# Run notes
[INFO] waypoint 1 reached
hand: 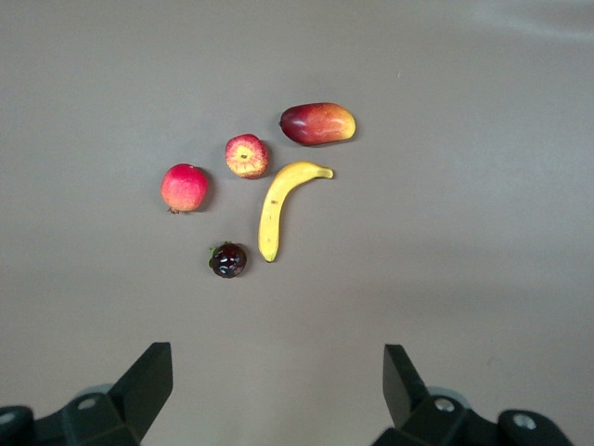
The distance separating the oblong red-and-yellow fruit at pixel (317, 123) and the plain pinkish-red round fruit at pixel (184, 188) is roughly 9.4 inches.
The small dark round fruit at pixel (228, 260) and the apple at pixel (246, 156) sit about 6.9 inches from each other.
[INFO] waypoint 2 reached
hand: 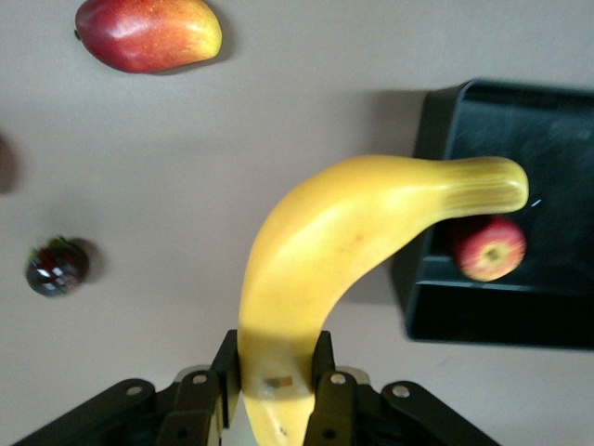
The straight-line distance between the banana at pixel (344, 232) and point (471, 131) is 12.7 inches.
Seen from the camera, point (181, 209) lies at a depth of 16.0 inches.
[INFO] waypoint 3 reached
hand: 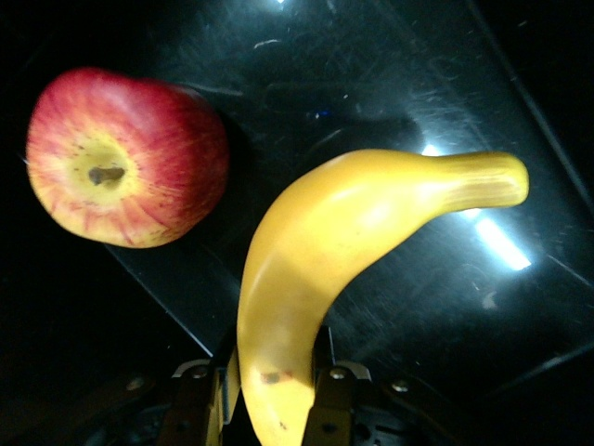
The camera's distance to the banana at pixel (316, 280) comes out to 4.9 inches.
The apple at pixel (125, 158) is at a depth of 4.7 inches.
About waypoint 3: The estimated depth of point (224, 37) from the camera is 6.4 inches.
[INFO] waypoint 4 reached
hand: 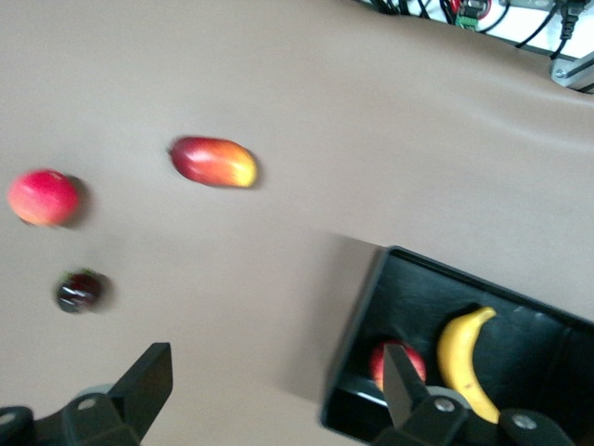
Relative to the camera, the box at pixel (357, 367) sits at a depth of 21.1 inches.
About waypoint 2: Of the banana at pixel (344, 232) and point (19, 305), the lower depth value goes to the banana at pixel (344, 232).
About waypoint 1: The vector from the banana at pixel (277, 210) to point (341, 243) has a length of 5.1 inches.
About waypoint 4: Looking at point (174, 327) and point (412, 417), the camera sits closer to point (412, 417).
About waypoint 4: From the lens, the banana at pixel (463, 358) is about 19.1 inches away.
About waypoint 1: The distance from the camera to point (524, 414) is 3.8 inches.
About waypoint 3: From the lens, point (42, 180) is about 4.9 inches away.
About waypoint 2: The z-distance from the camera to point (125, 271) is 17.1 inches.
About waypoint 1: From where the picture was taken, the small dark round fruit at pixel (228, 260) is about 23.9 inches away.
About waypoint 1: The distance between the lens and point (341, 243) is 25.2 inches.
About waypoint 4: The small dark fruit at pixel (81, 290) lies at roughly 20.0 inches from the camera.
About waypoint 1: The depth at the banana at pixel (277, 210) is 23.8 inches.
